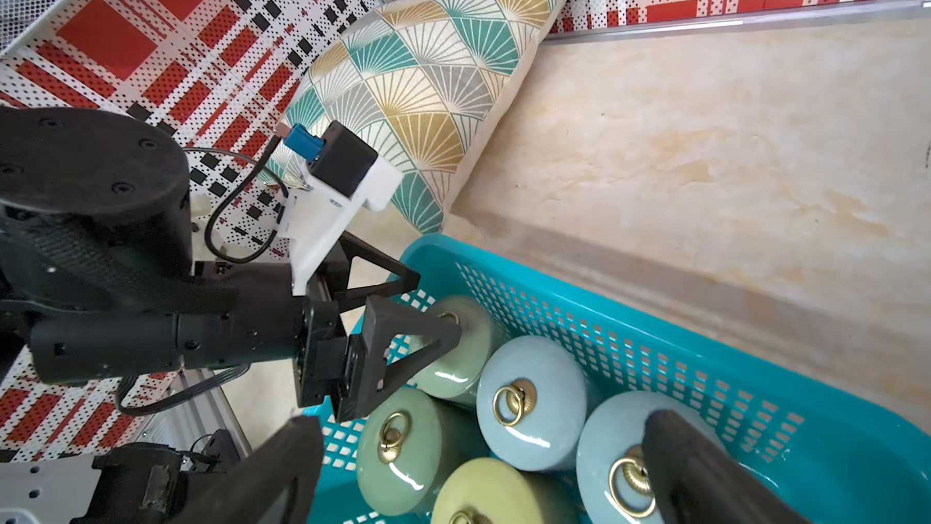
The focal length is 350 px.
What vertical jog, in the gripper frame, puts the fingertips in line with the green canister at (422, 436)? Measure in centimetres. down 15.0
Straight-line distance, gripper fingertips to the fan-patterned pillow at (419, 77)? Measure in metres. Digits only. 0.415
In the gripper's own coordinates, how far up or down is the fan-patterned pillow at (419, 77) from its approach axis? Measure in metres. up 0.066
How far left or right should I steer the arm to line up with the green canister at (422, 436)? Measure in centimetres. left 4.4
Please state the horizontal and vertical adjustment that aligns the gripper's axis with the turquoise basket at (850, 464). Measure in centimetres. right 17.8 and down 7.6
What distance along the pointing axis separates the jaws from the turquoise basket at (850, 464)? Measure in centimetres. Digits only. 4.4
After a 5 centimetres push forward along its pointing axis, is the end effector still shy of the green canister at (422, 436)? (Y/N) Y
